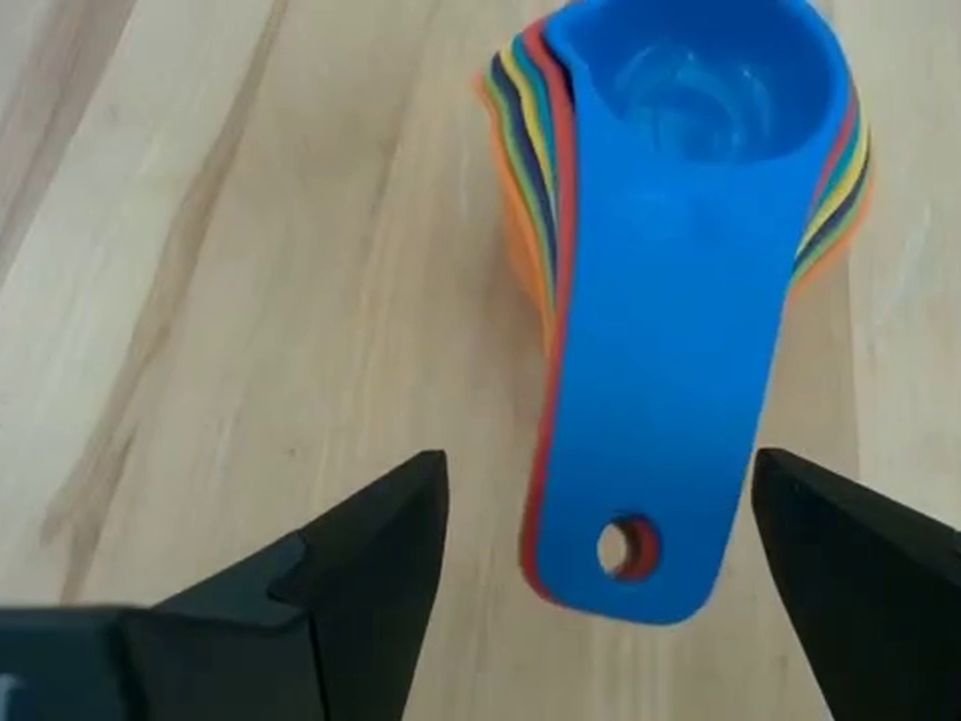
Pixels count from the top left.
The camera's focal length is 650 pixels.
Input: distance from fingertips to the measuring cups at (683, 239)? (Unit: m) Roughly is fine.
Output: 0.04
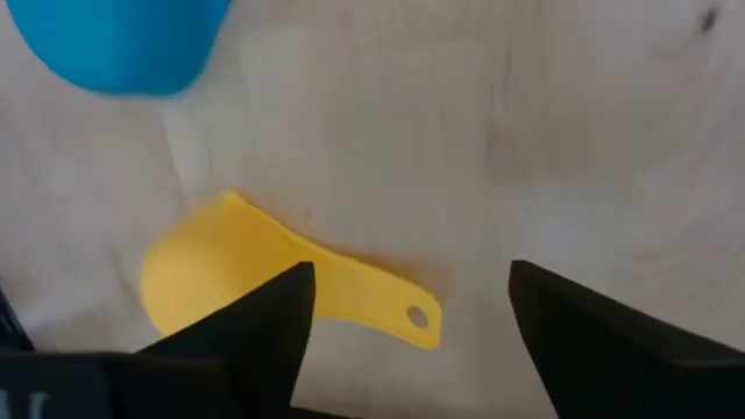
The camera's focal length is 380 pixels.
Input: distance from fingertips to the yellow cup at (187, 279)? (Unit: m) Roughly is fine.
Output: 0.09
